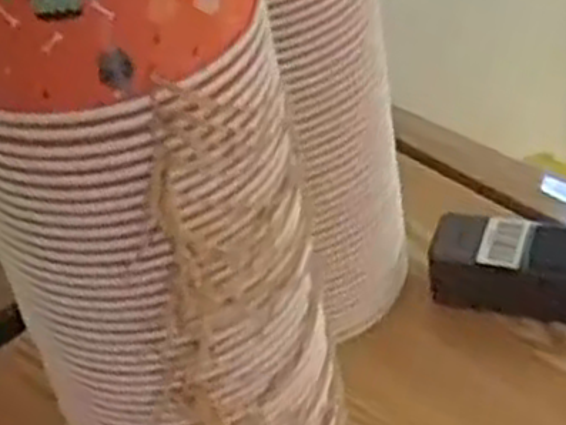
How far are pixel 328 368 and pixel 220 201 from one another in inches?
7.39

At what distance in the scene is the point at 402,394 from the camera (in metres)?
0.765

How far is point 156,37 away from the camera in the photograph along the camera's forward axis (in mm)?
465

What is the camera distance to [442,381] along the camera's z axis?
767 millimetres

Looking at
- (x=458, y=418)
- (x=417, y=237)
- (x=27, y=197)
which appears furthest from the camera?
(x=417, y=237)

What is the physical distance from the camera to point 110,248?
1.753 ft

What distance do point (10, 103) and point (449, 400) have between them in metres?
0.394

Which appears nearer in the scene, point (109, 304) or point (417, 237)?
point (109, 304)

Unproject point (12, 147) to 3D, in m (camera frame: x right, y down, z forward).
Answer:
(-0.124, -0.030, 0.514)

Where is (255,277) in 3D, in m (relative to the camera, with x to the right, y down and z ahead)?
(-0.013, 0.033, 0.563)

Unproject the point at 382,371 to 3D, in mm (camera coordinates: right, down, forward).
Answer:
(71, 112, 784)

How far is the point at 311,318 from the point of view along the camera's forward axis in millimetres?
635

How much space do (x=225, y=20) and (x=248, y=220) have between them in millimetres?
103

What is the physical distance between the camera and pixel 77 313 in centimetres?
57.8

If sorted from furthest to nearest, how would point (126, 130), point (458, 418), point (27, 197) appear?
point (458, 418) → point (27, 197) → point (126, 130)

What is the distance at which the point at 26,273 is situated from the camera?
1.915 feet

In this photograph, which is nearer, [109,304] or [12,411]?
[109,304]

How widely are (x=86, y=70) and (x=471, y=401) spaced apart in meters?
0.399

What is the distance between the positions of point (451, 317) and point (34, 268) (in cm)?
35.5

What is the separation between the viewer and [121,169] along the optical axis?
495 mm

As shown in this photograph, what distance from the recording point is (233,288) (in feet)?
1.797

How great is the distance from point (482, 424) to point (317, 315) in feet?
0.515
